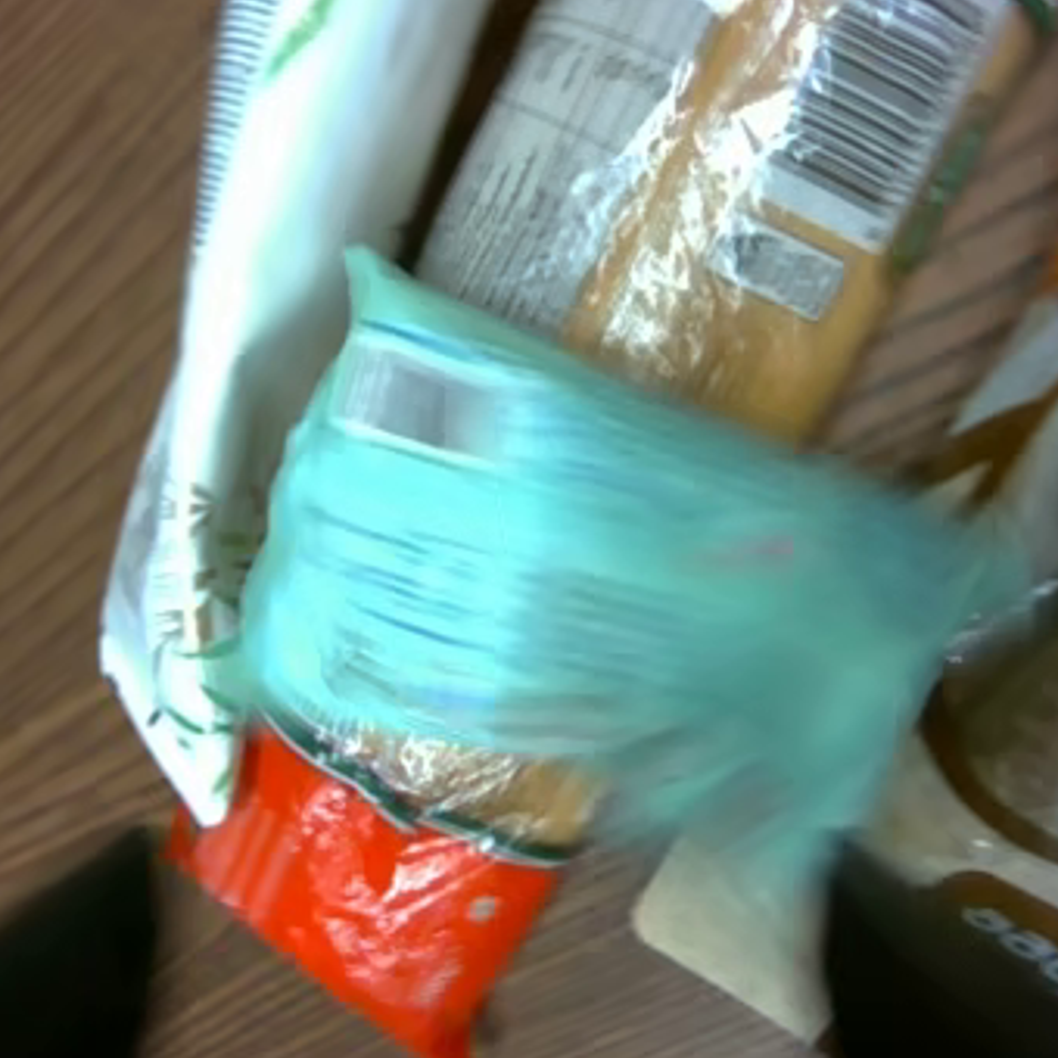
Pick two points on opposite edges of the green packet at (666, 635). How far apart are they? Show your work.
Physical size ≈ 11.7 cm
Edges: (284, 462), (896, 740)
Apparent size = √((896 − 284)² + (740 − 462)²) = 672 px
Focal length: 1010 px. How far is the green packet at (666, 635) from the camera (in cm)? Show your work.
Depth = focal length × physical size / apparent size = 1010 × 11.7 / 672 = 17.6 cm
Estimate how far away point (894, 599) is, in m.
0.171
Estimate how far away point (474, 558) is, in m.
0.166
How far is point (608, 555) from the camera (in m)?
0.164
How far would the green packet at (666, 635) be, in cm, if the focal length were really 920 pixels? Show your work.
Depth = focal length × physical size / apparent size = 920 × 11.7 / 672 = 16.0 cm
